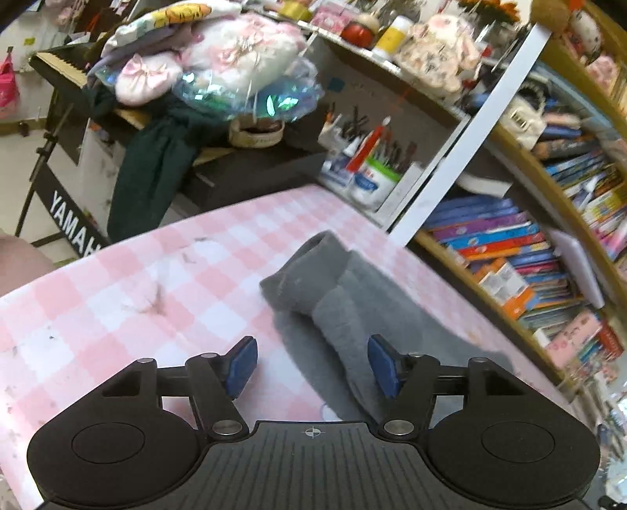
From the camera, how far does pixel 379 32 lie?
0.484 metres

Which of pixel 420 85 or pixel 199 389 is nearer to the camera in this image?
pixel 199 389

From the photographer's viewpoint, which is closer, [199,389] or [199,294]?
[199,389]

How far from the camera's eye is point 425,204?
526 mm

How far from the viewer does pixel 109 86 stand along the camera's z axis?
10.17 inches

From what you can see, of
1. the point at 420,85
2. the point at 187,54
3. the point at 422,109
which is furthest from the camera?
the point at 422,109

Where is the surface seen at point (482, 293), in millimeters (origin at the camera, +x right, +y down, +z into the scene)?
(369, 49, 568)

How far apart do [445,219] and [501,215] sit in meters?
0.138

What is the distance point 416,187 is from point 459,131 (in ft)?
0.521

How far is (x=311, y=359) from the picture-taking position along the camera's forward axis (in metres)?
0.195

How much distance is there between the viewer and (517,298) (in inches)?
21.64

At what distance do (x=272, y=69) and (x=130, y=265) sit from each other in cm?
33.4

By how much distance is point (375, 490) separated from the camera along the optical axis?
41mm

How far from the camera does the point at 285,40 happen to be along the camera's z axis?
0.332m

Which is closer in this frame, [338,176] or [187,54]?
[187,54]

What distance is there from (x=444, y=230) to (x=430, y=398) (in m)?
0.612

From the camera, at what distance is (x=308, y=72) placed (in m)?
0.426

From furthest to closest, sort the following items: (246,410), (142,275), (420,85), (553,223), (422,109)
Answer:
(422,109)
(553,223)
(420,85)
(142,275)
(246,410)

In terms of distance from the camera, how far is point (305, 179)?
20.52 inches

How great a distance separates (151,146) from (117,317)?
0.818 feet

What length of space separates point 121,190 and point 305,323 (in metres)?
0.288

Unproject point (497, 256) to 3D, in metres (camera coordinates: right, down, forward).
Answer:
(0.423, -0.033, 0.581)

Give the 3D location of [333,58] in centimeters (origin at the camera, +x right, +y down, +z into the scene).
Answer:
(5.4, -59.3, 65.9)
